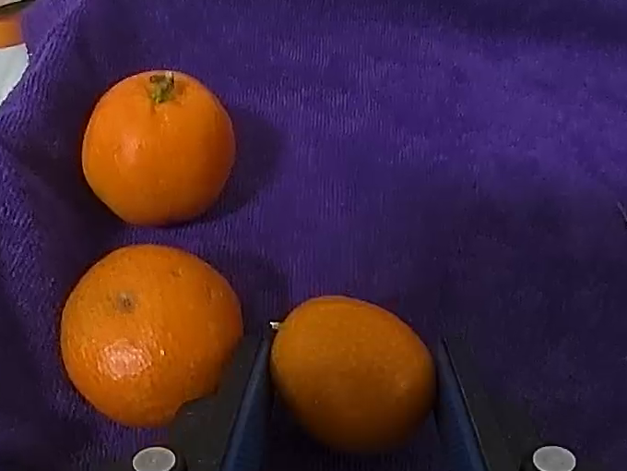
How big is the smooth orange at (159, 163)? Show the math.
True size ≈ 4.1 cm
Edge pixels: (159, 71), (159, 225)
Apparent size = 225 - 71 = 154 px
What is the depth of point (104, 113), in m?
0.137
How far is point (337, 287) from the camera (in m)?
0.152
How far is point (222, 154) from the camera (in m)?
0.146
